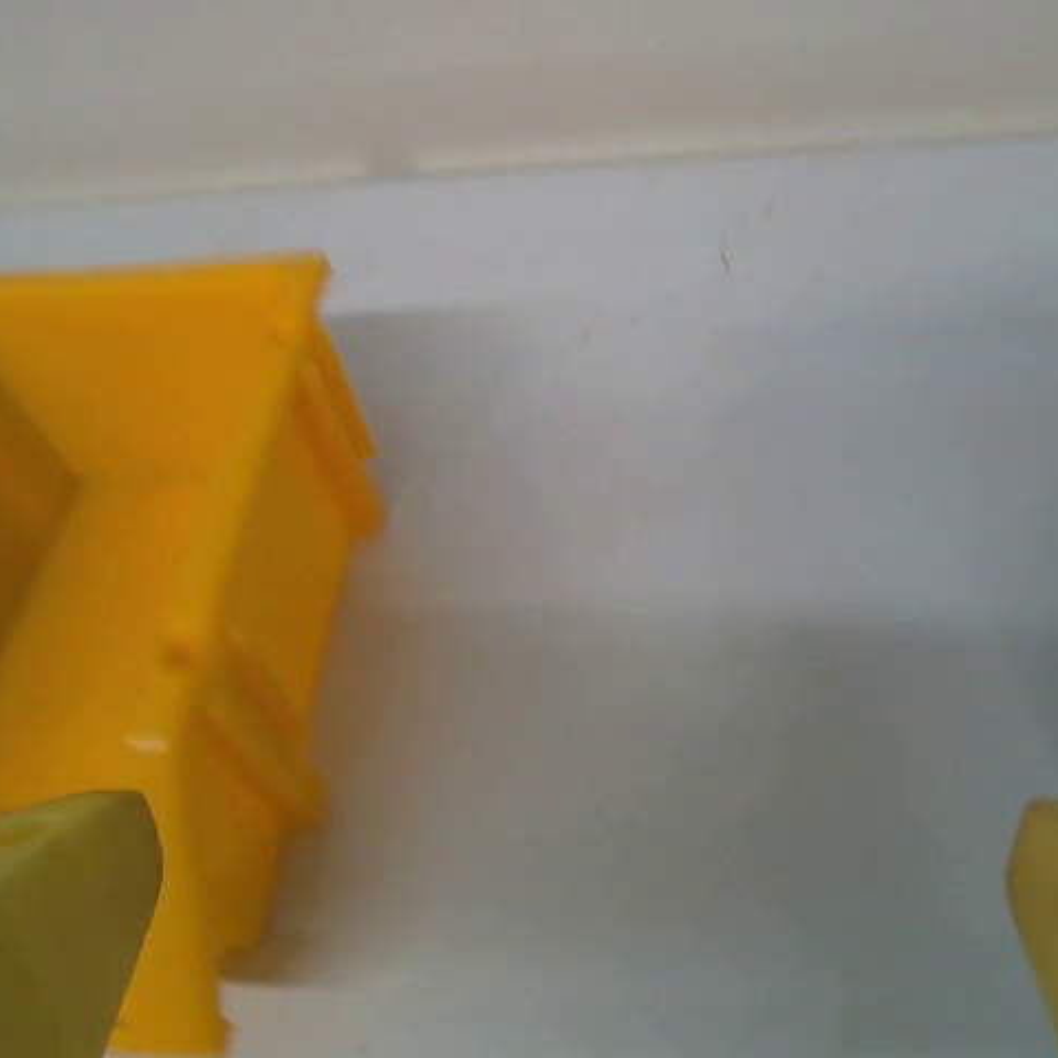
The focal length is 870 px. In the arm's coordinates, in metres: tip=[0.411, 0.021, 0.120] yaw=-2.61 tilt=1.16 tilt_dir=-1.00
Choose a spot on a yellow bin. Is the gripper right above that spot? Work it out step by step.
Yellow bin: at (124, 494)
Going straight down, the gripper lands at: (631, 1027)
Error right in the image ≈ -0.160 m
Error up in the image ≈ 0.152 m
Image right, in the arm's axes = (cos(yaw), sin(yaw)) = (cos(-2.61), sin(-2.61)) = (-0.862, -0.507)
Image up, in the arm's axes = (-sin(yaw), cos(yaw)) = (0.507, -0.862)
Move = error right · image right + error up · image up = -0.160 · (-0.862, -0.507) + 0.152 · (0.507, -0.862) = (0.215, -0.050) m
New position = tip + move = (0.411, 0.021) + (0.215, -0.050) = (0.626, -0.029) m
Distance to move = √(0.215² + (-0.050)²) = 0.221 m
Lined up (within 0.02 m)? 0.221 ≥ 0.02, so no
